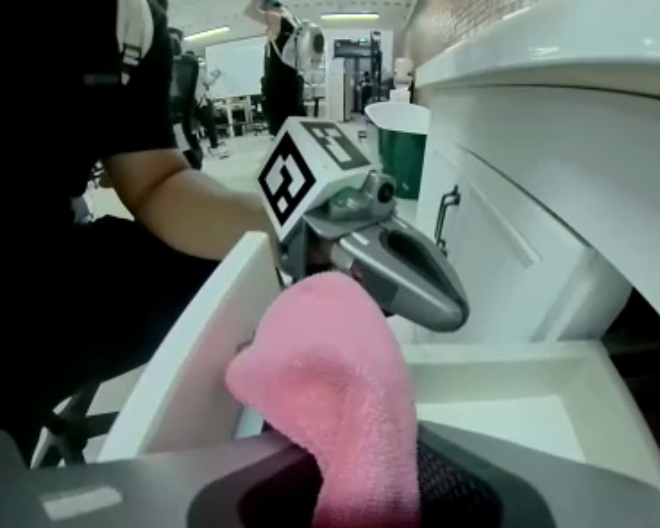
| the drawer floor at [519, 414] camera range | 15.4 cm. |
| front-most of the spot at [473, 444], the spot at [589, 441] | The spot at [473, 444]. |
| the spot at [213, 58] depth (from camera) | 385.0 cm. |
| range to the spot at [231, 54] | 383.3 cm. |
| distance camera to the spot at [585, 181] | 11.9 cm. |
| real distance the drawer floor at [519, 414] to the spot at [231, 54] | 542.3 cm. |
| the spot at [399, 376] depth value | 8.3 cm. |
